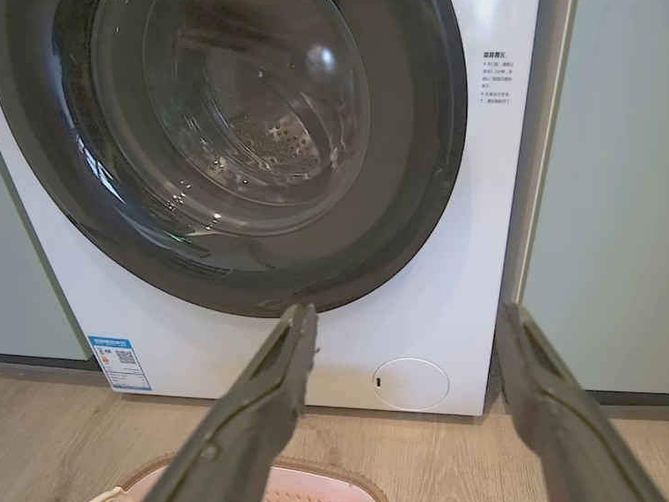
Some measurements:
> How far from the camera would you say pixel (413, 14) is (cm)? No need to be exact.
It's 37 cm away.
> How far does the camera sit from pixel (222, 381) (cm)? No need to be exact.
Approximately 73 cm.
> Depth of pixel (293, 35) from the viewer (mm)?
Depth: 448 mm.
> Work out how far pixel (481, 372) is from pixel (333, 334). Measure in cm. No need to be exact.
Close to 22 cm.
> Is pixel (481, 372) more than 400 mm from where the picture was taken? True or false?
true
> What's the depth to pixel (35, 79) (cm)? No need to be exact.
49 cm from the camera.
